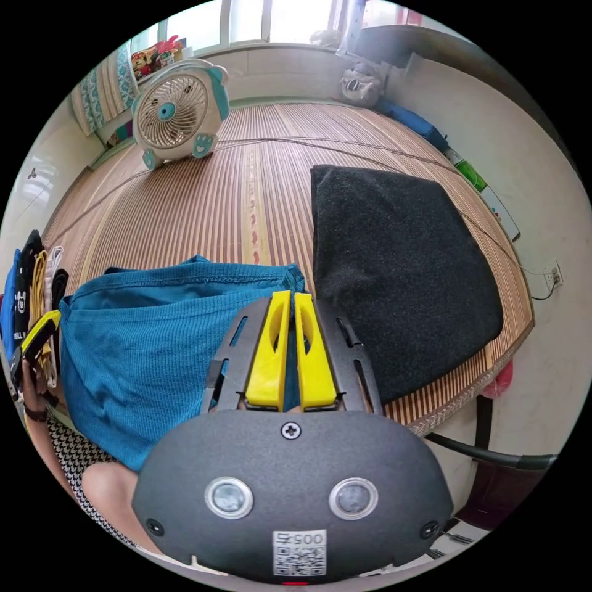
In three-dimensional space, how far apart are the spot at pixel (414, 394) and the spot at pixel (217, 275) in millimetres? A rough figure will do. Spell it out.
three hundred seventeen millimetres

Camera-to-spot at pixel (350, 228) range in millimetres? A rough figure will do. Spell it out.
two hundred thirteen millimetres

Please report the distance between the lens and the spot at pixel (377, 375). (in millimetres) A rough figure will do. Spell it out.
one hundred fifty-seven millimetres

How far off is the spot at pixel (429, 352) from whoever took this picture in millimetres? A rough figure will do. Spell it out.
one hundred sixty-six millimetres

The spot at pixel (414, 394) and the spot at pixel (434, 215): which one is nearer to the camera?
the spot at pixel (414, 394)

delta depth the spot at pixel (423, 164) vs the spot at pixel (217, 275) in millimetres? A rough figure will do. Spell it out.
one hundred ninety-eight millimetres

